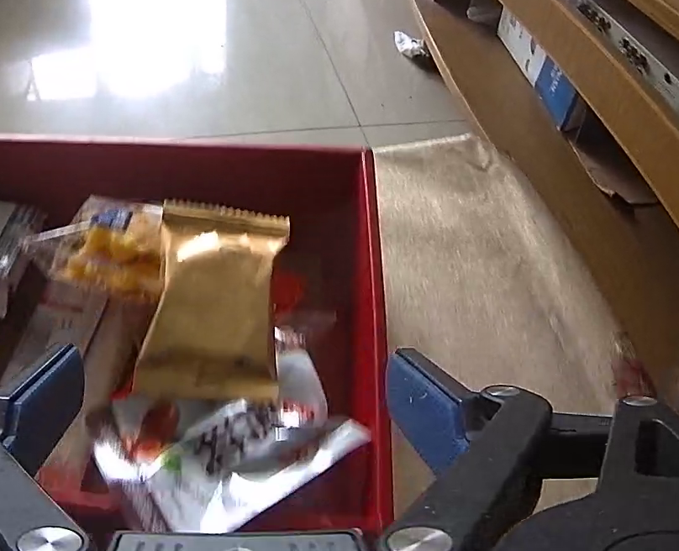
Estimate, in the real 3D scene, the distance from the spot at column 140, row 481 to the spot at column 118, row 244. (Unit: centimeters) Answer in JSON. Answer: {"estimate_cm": 9.7}
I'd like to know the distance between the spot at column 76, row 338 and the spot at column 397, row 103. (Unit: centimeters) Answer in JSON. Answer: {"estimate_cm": 74.2}
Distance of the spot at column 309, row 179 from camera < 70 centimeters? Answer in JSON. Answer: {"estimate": true}
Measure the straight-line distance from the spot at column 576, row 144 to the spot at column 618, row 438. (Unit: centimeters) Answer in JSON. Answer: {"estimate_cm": 67.4}
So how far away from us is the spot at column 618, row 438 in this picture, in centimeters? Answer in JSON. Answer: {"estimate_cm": 8.2}
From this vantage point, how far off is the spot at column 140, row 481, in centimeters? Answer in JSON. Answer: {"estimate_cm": 19.0}
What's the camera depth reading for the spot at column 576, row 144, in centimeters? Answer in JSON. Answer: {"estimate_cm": 68.9}
